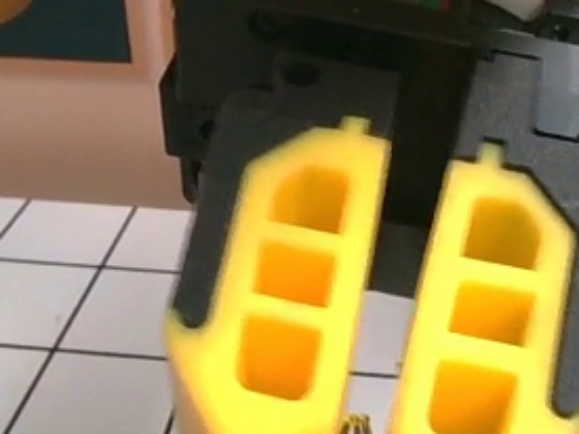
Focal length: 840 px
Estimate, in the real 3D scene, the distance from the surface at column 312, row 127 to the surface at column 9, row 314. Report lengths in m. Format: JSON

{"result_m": 0.560}

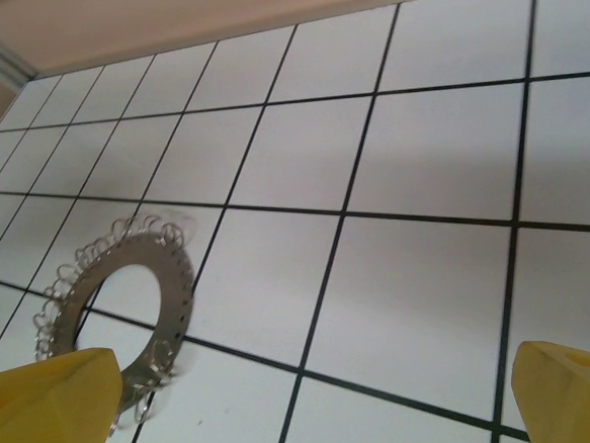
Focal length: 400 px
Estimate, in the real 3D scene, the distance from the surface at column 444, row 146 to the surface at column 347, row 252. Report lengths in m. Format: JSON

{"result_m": 0.091}

